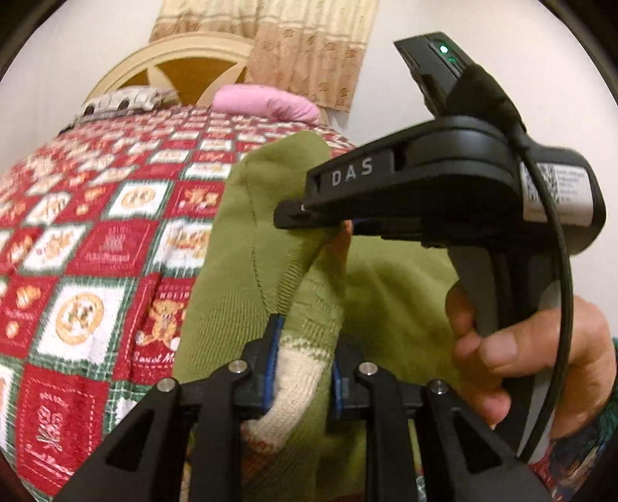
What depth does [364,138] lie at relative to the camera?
5.547 ft

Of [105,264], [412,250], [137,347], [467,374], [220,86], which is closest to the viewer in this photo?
[467,374]

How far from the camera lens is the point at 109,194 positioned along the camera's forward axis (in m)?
0.244

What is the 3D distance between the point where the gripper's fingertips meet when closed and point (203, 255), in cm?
12.1

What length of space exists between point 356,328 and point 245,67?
1.634 m

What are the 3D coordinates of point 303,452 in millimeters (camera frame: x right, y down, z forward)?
(0, 73, 70)

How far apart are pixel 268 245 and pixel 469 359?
0.107m

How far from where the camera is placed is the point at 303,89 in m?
1.269

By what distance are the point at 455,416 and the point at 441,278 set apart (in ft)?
0.731

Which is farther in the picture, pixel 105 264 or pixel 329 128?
pixel 329 128

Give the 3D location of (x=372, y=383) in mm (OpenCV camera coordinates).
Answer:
(24, 41, 70)

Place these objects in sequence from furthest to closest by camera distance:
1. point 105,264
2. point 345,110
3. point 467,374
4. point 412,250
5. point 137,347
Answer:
point 345,110
point 412,250
point 105,264
point 137,347
point 467,374

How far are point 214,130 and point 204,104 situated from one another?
0.937 metres

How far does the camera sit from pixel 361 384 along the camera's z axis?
0.074m

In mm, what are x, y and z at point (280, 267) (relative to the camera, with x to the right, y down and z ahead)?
(-11, 2, 114)

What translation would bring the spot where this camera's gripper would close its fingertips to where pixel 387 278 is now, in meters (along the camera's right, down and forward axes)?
(0.083, -0.020, 0.090)

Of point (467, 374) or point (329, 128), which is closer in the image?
point (467, 374)

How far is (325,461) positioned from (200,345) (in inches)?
3.53

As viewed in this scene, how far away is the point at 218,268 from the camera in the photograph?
12.1cm

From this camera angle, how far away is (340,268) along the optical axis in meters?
0.120

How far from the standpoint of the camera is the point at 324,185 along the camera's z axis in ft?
0.242

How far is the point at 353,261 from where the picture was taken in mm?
234

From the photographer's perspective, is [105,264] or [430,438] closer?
[430,438]

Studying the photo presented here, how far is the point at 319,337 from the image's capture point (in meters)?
0.094

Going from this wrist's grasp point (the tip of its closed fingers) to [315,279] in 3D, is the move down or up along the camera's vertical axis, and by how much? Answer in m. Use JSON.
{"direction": "up", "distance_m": 0.027}

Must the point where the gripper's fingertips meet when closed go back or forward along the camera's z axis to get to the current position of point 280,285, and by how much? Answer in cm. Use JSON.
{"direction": "back", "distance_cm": 2.0}

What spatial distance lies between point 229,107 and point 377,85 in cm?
124.8
